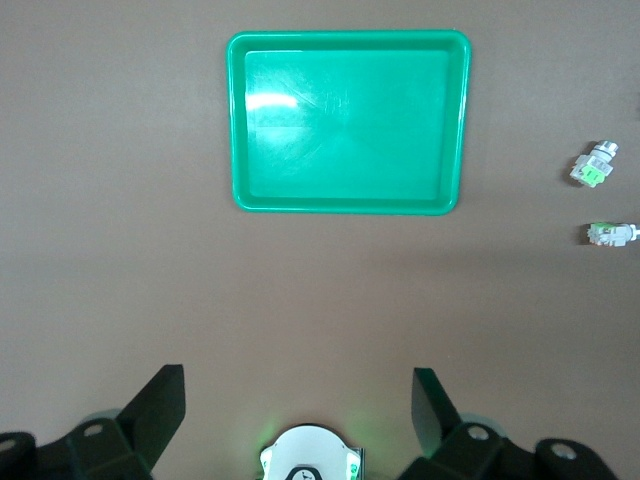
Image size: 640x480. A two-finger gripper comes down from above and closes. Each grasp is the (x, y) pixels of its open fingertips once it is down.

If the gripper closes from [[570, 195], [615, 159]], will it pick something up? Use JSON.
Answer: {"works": true}

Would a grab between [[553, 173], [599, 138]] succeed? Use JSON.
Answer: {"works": false, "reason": "slips"}

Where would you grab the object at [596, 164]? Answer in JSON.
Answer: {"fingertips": [[569, 146], [615, 173]]}

